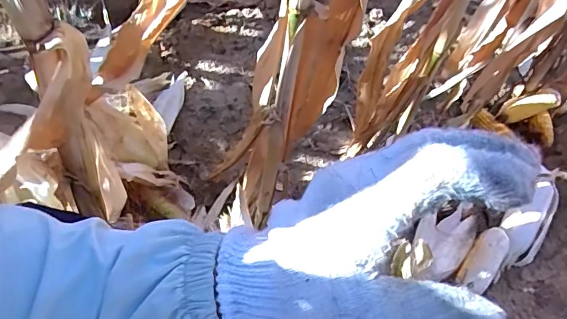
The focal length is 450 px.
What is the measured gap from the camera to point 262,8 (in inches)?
45.51

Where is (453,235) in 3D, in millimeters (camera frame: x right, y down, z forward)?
(81, 36, 220)

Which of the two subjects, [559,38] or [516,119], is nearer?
[559,38]

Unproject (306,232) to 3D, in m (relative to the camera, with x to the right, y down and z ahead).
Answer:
(0.011, 0.037, 0.230)

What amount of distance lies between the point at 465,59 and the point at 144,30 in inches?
32.79

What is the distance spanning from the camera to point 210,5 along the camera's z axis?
41.58 inches

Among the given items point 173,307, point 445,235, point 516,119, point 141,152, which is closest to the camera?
point 445,235

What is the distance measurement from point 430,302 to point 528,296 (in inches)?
38.09

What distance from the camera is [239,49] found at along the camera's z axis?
125.4cm

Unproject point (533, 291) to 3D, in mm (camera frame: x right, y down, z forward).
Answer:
(546, 288, 1018)

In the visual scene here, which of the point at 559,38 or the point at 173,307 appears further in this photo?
the point at 559,38

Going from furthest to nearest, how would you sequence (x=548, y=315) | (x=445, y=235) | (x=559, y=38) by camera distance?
1. (x=559, y=38)
2. (x=548, y=315)
3. (x=445, y=235)

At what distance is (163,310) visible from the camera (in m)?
0.240

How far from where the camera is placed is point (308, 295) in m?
0.216

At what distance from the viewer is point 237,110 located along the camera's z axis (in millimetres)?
1068

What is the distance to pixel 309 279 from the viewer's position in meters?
0.215

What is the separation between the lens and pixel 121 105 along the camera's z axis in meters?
0.834

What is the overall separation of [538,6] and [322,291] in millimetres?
876

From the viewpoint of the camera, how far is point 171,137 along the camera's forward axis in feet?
3.194

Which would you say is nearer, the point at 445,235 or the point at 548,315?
the point at 445,235

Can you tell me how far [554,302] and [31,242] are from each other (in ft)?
3.431

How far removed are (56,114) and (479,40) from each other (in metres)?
0.978

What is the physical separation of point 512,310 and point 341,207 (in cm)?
96.7
